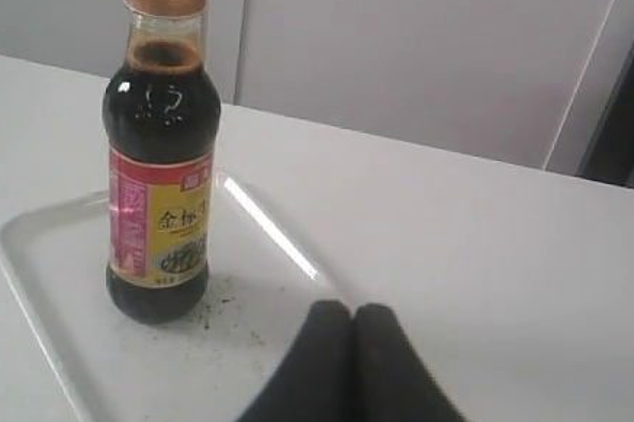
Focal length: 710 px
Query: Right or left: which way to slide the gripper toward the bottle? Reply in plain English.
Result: Left!
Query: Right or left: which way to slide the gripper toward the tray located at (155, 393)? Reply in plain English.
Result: Left!
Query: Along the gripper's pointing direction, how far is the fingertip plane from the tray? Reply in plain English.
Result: Approx. 258 mm.
